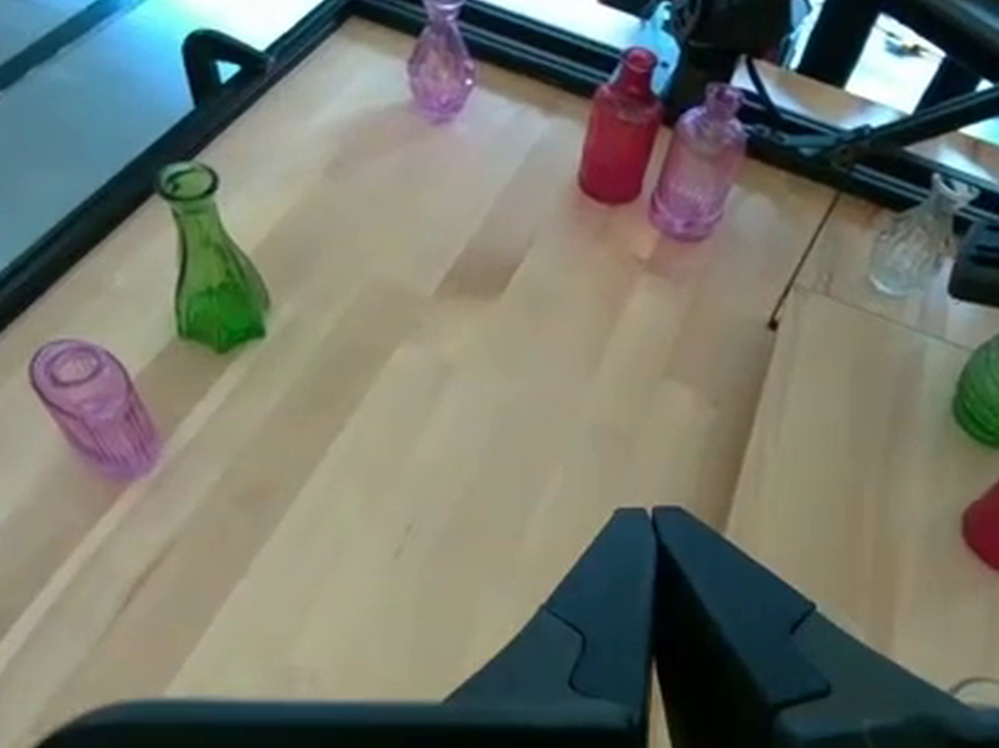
Q1. If the camera focused exactly on the red vase @ (625, 107), would the ribbed pink vase @ (80, 380) be blurred because it lies behind the focus or in front of the focus?
A1. in front of the focus

Q2. As a shutter curtain closes across the frame starting from the left, which is hidden last, the red vase @ (625, 107) or the ribbed pink vase @ (80, 380)?
A2. the red vase

Q3. If I tell someone to run a cable straight from the camera to one object, which needs less cable, the red vase @ (625, 107) or the ribbed pink vase @ (80, 380)?
A3. the ribbed pink vase

Q4. Suppose the ribbed pink vase @ (80, 380) stays put and the red vase @ (625, 107) gets nudged toward it. Seen from the camera, does the red vase @ (625, 107) slide left or right?
A4. left

